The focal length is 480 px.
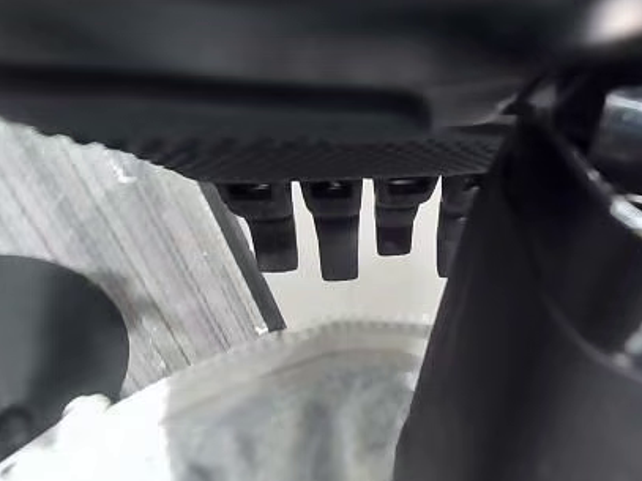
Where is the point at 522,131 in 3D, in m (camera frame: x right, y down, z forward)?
(0.028, -0.015, 0.063)

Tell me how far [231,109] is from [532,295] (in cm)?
4.6

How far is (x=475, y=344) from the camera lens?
0.071m

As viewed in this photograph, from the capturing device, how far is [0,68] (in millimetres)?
61

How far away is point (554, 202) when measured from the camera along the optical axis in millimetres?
57

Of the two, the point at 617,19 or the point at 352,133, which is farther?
the point at 352,133

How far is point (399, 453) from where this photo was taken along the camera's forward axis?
9.7cm

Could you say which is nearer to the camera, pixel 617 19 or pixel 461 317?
pixel 617 19

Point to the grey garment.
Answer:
(262, 462)

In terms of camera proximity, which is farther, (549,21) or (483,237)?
(483,237)

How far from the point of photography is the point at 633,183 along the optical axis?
0.056m

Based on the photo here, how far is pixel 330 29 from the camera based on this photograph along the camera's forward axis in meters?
0.053

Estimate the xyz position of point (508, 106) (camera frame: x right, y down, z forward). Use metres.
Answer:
(0.026, -0.019, 0.063)

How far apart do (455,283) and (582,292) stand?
0.025 m

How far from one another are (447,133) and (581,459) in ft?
0.165

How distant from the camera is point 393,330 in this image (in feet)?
0.501

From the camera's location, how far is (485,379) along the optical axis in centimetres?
7.0

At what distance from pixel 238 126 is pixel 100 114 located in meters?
0.017
